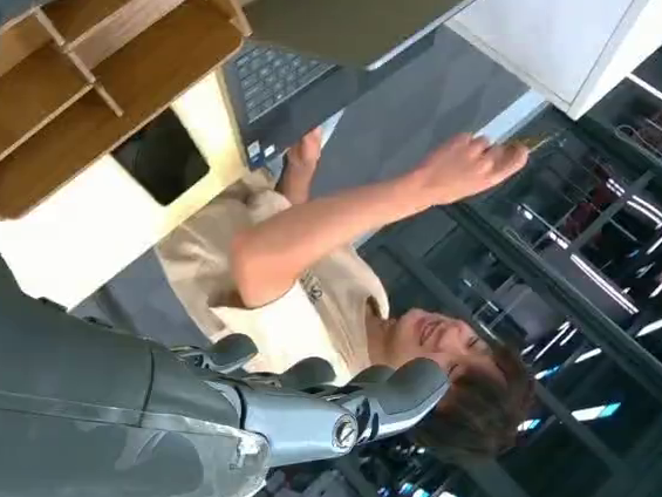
1. Camera-to-point at (72, 121) range in mm?
334
2. Estimate how far from the lens the point at (253, 7) is. I need it in mm.
508
3. I want to know how far the point at (24, 133) is from the camera. I need it in mm.
300
4. Along the optical axis, what's the offset from the point at (166, 13) to the point at (200, 149) in mm?
249
5. How far back from the lens is the point at (132, 58) in mm?
347
6. Work out how far the point at (327, 16) is from the camera's viewpoint. I need it in mm.
412
7. What is the distance between the point at (72, 121) and the point at (253, 7), measured point to point in mm?
254
